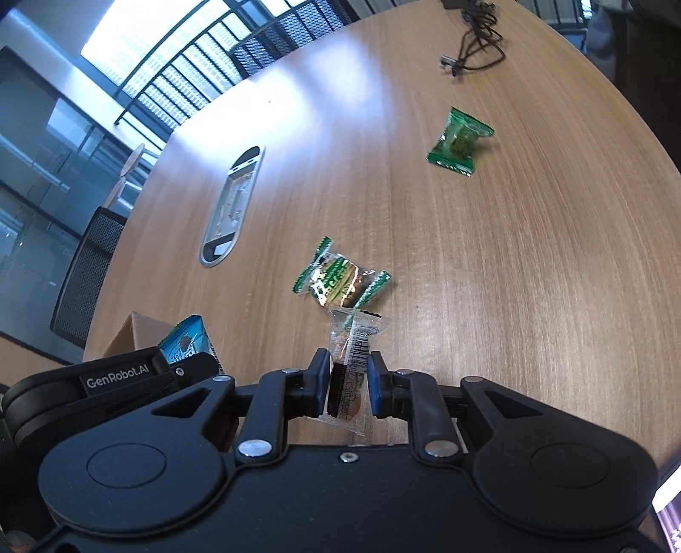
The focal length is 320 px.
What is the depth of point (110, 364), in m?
0.096
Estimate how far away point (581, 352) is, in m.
0.175
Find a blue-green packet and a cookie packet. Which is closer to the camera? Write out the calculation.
Blue-green packet: pixel (187, 338), depth ~ 19.8 cm
Cookie packet: pixel (334, 281), depth ~ 27.8 cm
Depths: 19.8 < 27.8
Answer: blue-green packet
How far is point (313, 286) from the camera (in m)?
0.286
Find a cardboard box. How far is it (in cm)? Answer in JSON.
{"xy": [140, 331], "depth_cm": 28.4}
